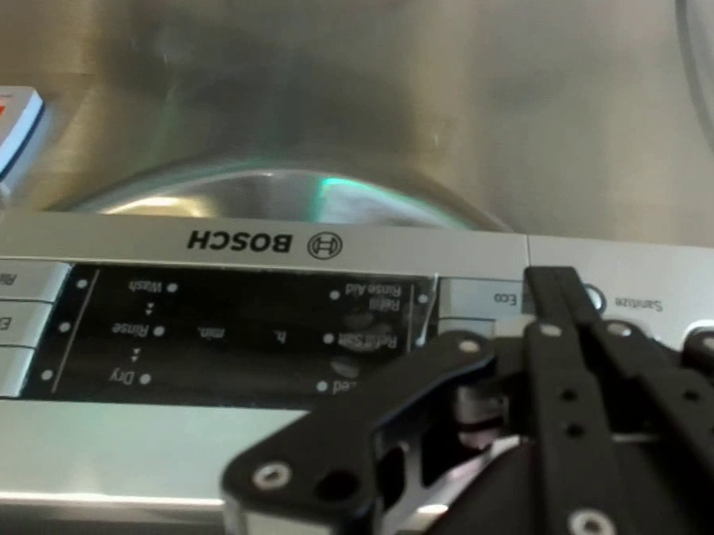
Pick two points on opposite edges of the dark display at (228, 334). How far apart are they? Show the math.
True span ≈ 4.4 cm
Opposite edges: (226, 406), (231, 270)
Span in pixels = √((231 − 226)² + (406 − 270)²) = 136 px
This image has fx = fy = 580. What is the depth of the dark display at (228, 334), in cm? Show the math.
Distance from the camera = focal length × true span / span in pixels = 580 × 4.4 / 136 = 18.8 cm
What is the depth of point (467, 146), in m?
0.264
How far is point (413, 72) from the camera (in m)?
0.297
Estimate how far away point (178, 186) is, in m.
0.238
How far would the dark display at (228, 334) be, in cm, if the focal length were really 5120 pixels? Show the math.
Distance from the camera = focal length × true span / span in pixels = 5120 × 4.4 / 136 = 165.6 cm
